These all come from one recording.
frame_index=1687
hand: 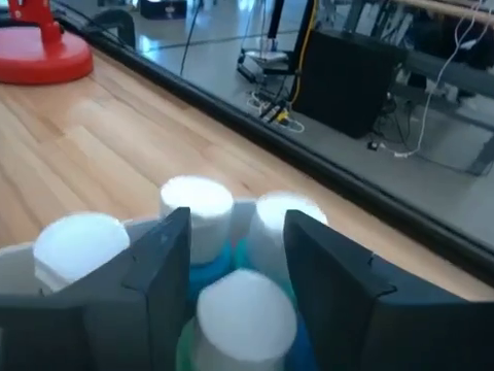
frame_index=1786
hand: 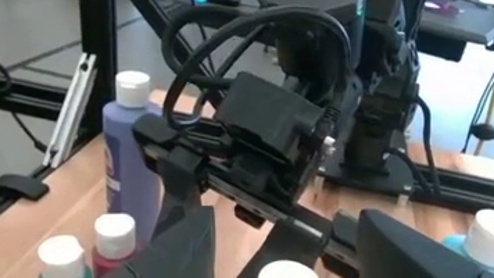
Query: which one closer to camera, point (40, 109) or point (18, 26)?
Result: point (40, 109)
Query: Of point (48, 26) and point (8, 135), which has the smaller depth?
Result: point (8, 135)
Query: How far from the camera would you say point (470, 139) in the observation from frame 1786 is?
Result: roughly 117.9cm
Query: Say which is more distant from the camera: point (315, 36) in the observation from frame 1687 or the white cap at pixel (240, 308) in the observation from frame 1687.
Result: point (315, 36) in the observation from frame 1687
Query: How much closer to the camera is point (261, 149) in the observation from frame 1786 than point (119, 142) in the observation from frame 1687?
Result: 4.3cm
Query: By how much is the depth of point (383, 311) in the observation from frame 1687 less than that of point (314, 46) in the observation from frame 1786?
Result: 21.9cm
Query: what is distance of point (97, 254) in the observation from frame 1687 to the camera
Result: roughly 9.1cm
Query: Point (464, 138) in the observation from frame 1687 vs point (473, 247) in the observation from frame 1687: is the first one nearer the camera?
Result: no
